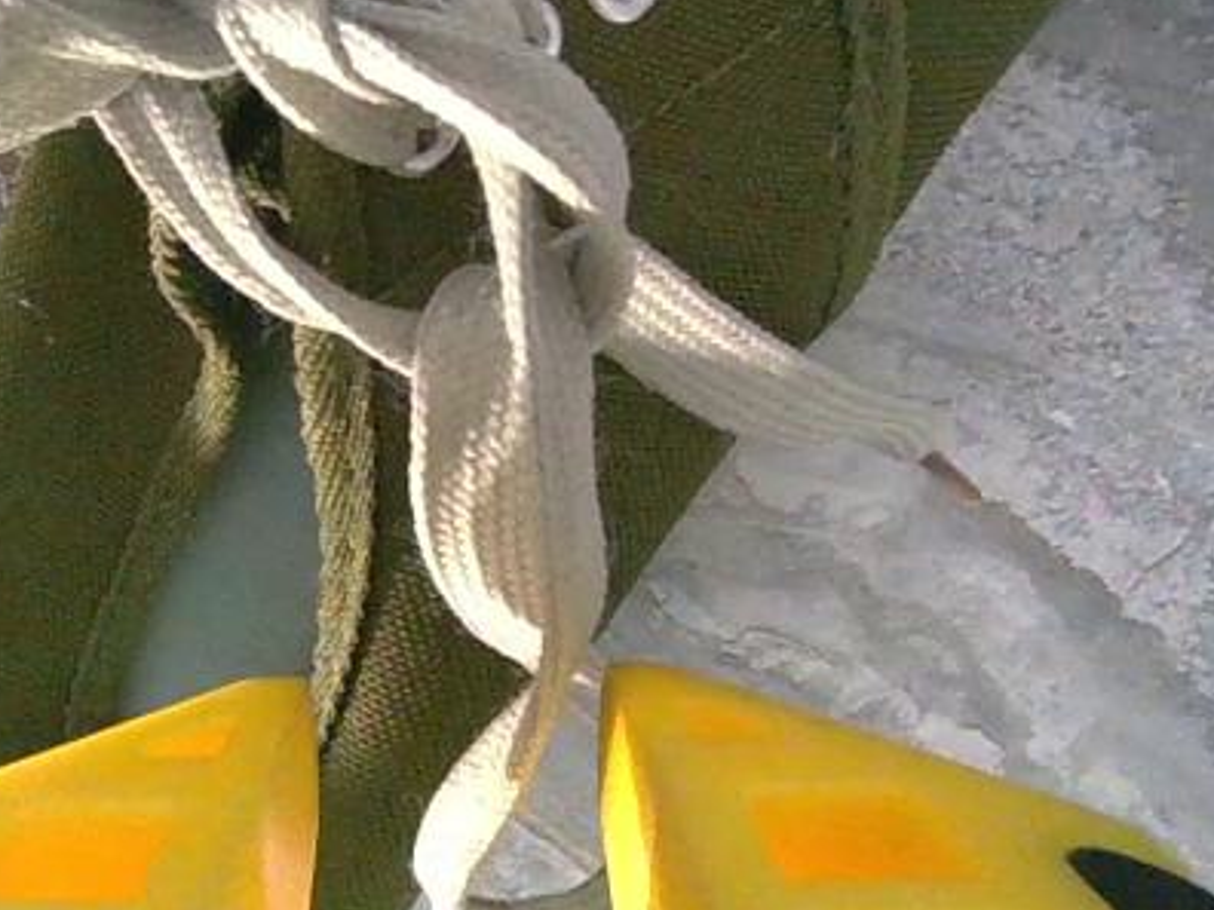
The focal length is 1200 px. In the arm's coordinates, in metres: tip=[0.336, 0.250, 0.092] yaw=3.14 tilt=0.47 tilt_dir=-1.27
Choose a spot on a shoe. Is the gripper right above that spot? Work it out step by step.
Shoe: pixel (810, 127)
Where the gripper would land: (484, 667)
Gap right in the image ≈ 0.032 m
Gap up in the image ≈ 0.049 m
Image right, in the arm's axes = (cos(yaw), sin(yaw)) = (cos(3.14), sin(3.14)) = (-1.000, 0.002)
Image up, in the arm's axes = (-sin(yaw), cos(yaw)) = (-0.002, -1.000)
Move = gap right × image right + gap up × image up = 0.032 × (-1.000, 0.002) + 0.049 × (-0.002, -1.000) = (-0.032, -0.049) m
Target = tip + move = (0.336, 0.250) + (-0.032, -0.049) = (0.304, 0.201) m
Length of the move = √((-0.032)² + (-0.049)²) = 0.059 m
Lined up (within 0.02 m)? 0.059 ≥ 0.02, so no
